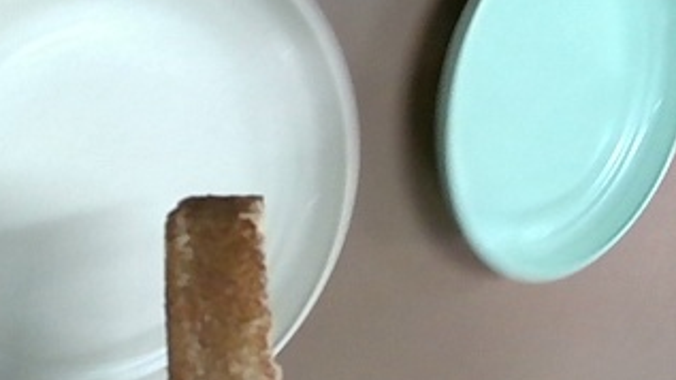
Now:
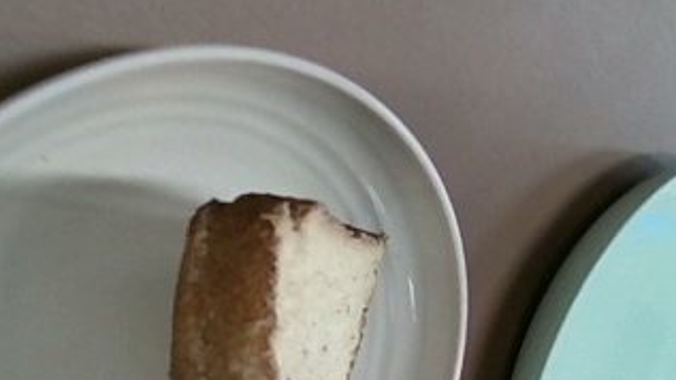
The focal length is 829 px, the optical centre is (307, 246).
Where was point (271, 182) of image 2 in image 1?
out of view
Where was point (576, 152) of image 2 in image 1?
out of view
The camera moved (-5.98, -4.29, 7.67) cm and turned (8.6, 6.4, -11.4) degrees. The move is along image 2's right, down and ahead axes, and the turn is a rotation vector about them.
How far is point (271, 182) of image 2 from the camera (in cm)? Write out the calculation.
In image 1: out of view, so can't triangulate
Estimated depth ≈ 23.2 cm
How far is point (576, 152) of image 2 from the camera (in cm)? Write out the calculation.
In image 1: out of view, so can't triangulate
Estimated depth ≈ 32.8 cm
